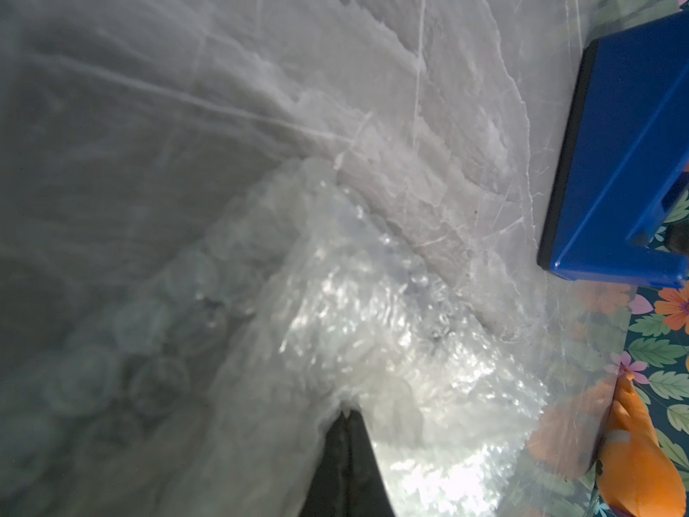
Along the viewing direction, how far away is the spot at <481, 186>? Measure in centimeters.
13.8 cm
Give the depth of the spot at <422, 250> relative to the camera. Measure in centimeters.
11.7 cm
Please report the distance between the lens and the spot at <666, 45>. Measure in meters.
0.164 m
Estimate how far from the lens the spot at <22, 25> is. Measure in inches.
2.0 in
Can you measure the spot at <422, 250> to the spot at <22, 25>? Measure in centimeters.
11.4 cm
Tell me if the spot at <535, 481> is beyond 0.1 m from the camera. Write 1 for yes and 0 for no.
1
